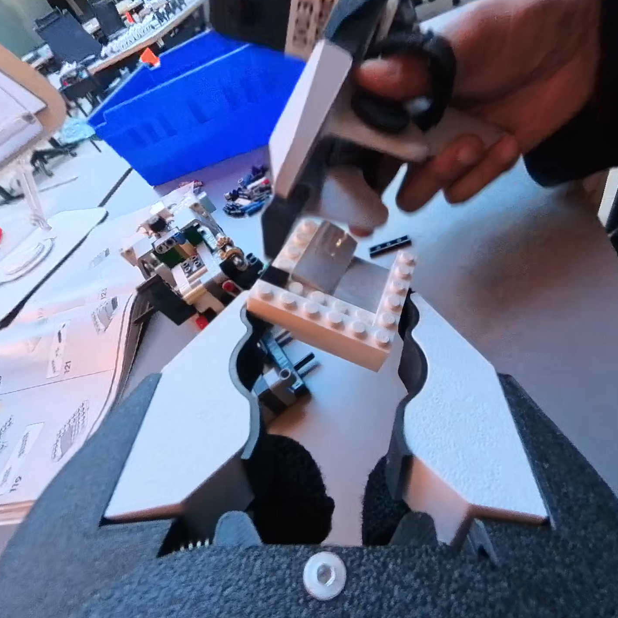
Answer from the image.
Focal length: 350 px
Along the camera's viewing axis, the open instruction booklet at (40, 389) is 31.4cm out.
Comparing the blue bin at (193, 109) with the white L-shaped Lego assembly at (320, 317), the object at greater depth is the blue bin.
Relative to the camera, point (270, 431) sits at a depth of 20.6cm.
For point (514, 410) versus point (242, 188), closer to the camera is point (514, 410).
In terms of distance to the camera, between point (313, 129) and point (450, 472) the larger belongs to point (313, 129).
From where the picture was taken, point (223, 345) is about 10.4cm away.
